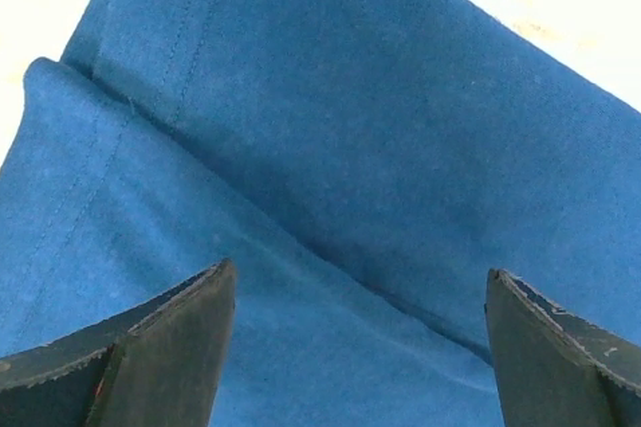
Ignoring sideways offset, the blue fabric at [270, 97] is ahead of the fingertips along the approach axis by 5.0 centimetres.
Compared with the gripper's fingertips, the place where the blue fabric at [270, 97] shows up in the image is higher.
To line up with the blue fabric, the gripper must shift left.
